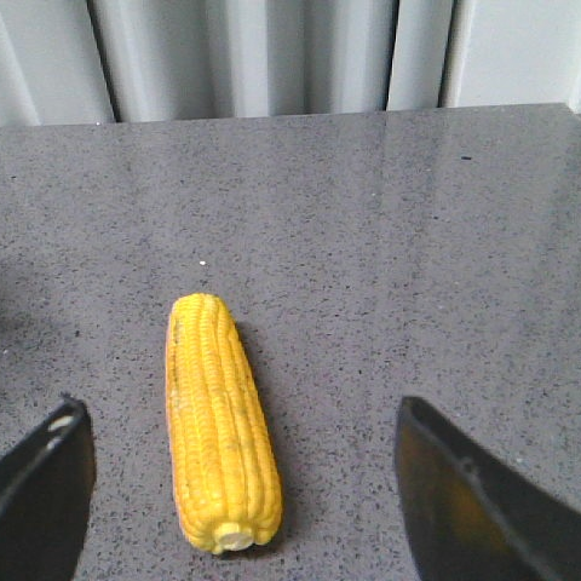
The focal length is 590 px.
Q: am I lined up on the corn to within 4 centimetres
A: No
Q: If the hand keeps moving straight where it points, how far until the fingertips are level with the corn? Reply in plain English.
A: Close to 12.5 centimetres.
